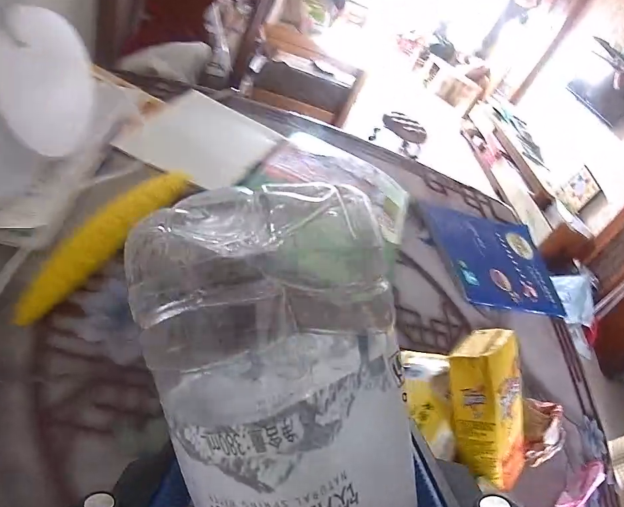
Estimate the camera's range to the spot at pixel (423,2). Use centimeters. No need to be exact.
447 cm
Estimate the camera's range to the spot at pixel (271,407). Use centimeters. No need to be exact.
7 cm
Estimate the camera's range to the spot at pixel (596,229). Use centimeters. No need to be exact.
239 cm
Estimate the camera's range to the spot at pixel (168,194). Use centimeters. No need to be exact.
37 cm
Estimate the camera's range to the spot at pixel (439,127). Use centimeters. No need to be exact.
357 cm
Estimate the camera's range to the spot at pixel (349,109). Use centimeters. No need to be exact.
198 cm
